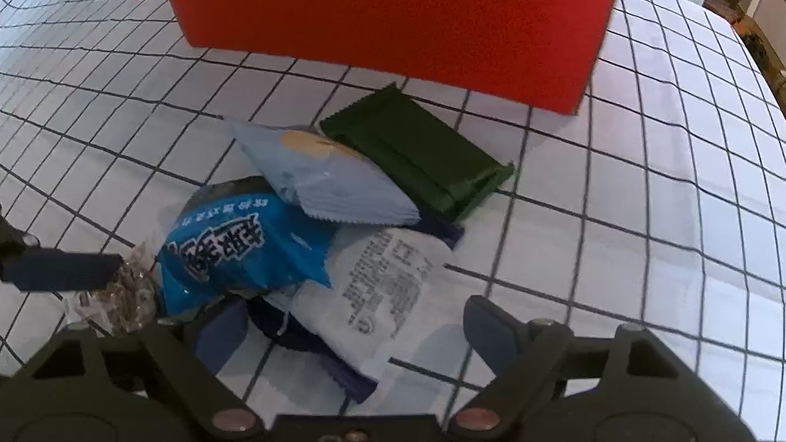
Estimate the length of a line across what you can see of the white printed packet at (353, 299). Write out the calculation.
Actual size ≈ 5.5 cm
Opposite edges: (322, 338), (408, 230)
Size in pixels = √((408 - 322)² + (338 - 230)²) = 138 px
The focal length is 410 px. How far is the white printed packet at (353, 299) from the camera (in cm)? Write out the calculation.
Depth = focal length · actual size / size in pixels = 410 · 5.5 / 138 = 16.3 cm
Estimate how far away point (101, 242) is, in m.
0.20
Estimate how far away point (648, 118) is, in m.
0.21
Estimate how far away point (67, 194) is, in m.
0.22
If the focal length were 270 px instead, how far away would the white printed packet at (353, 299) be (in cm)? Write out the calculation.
Depth = focal length · actual size / size in pixels = 270 · 5.5 / 138 = 10.8 cm
